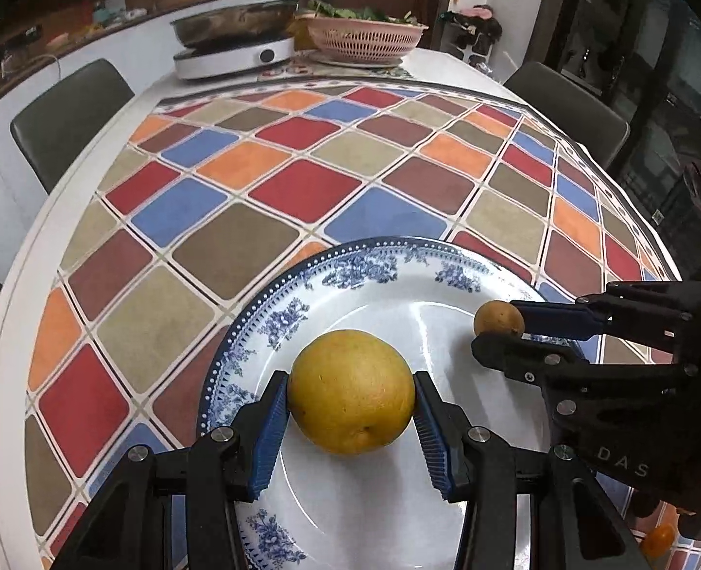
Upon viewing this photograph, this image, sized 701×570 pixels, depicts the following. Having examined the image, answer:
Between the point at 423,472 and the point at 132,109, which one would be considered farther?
the point at 132,109

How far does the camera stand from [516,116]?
0.42 metres

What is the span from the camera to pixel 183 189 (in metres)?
0.22

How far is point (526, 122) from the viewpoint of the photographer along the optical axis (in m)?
0.41

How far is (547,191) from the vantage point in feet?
0.89

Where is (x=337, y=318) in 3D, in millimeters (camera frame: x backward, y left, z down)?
(-156, 7, 17)

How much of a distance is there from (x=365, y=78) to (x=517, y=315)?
1.534ft

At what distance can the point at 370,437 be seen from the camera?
0.307 ft

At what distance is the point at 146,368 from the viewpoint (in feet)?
0.44

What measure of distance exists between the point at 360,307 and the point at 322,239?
2.34 inches

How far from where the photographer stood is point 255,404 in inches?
3.51

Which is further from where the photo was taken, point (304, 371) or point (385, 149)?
point (385, 149)

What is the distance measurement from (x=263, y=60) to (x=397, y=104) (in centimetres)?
26.1

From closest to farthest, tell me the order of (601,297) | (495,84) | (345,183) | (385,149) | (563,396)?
(563,396)
(601,297)
(345,183)
(385,149)
(495,84)

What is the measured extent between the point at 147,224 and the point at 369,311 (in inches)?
7.42

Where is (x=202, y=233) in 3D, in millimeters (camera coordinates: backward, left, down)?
(-193, 106, -38)

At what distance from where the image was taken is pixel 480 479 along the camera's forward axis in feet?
0.18

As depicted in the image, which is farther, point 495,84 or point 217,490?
point 495,84

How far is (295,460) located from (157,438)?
0.07 meters

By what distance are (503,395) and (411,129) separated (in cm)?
29.3

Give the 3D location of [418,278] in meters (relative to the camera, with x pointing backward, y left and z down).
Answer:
(-0.172, -0.040, -0.004)

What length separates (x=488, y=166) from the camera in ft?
0.91

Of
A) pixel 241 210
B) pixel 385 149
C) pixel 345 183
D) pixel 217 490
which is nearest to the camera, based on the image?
pixel 217 490
